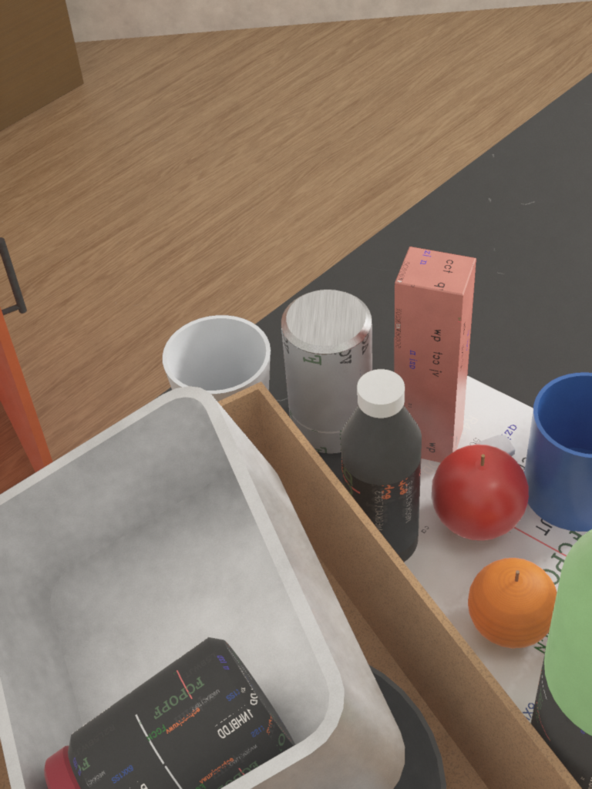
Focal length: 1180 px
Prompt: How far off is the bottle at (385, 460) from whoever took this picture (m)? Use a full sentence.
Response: The image puts the bottle at (385, 460) at a depth of 0.766 metres.

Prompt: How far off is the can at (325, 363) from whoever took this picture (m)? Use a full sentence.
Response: The image puts the can at (325, 363) at a depth of 0.847 metres.

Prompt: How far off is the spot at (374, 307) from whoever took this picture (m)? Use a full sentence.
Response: The image puts the spot at (374, 307) at a depth of 1.036 metres.

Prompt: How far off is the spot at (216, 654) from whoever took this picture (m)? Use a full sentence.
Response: The image puts the spot at (216, 654) at a depth of 0.614 metres.

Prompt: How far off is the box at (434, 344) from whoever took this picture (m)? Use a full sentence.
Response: The image puts the box at (434, 344) at a depth of 0.822 metres.

